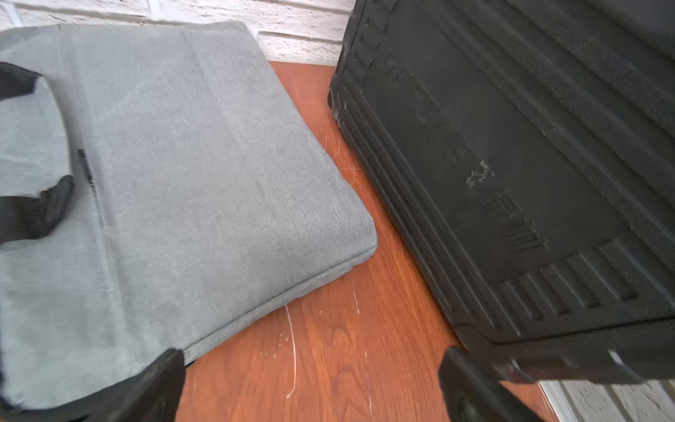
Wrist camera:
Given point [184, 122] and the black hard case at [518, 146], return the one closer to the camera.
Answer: The black hard case at [518, 146].
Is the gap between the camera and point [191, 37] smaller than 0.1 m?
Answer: No.
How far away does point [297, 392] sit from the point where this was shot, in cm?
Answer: About 20.8 cm.
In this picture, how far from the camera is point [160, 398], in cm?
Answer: About 7.7 cm.
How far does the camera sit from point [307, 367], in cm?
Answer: About 21.9 cm.
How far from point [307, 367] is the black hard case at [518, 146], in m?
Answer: About 0.222 m.
